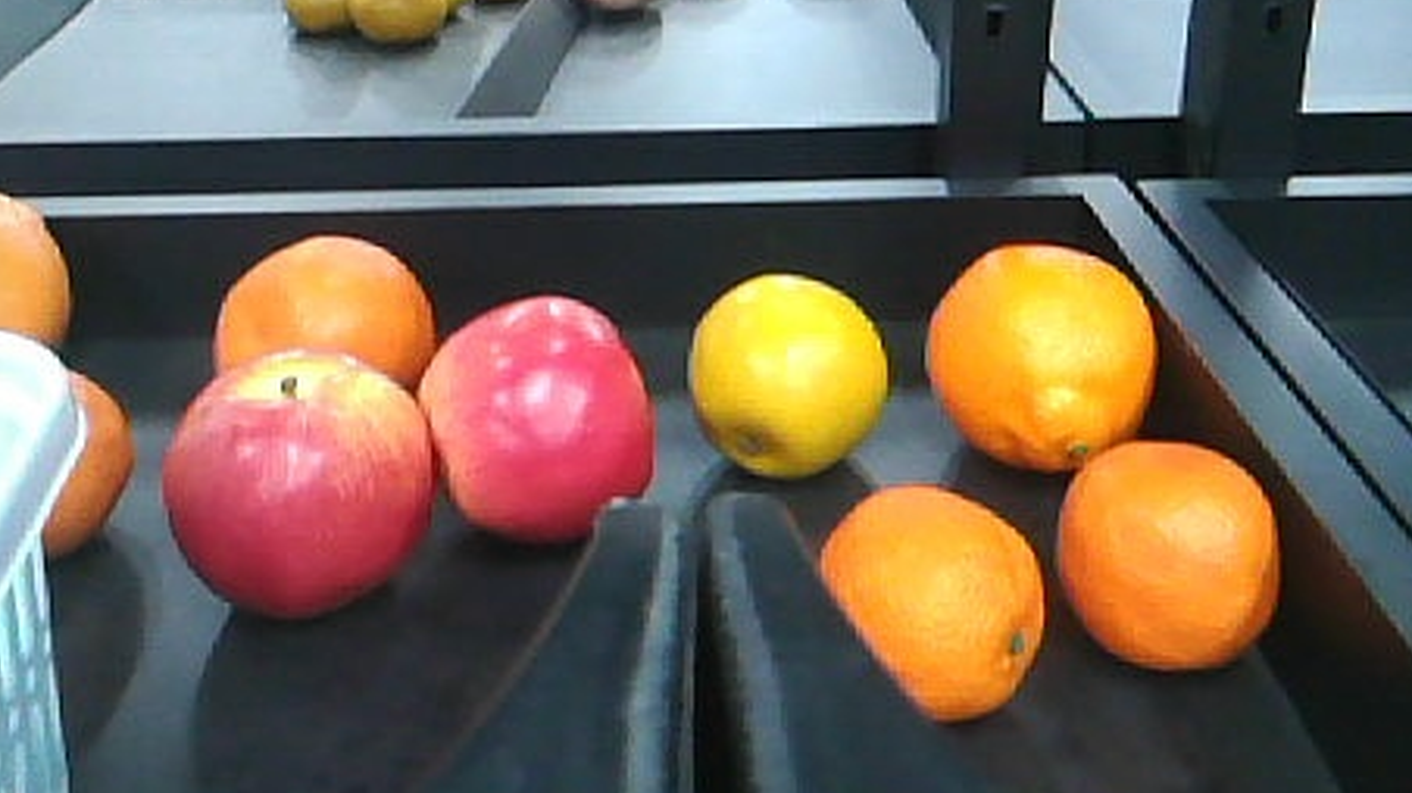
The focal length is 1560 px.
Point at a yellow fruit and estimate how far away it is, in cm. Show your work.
Position in the image: (788, 376)
Edges: (788, 276), (788, 479)
Size in pixels = 479 − 276 = 203 px
Actual size ≈ 8.4 cm
Distance = focal length × actual size ÷ size in pixels = 1560 × 8.4 ÷ 203 = 64.6 cm
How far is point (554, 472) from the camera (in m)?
0.567
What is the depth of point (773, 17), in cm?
137.9
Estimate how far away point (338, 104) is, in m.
1.180
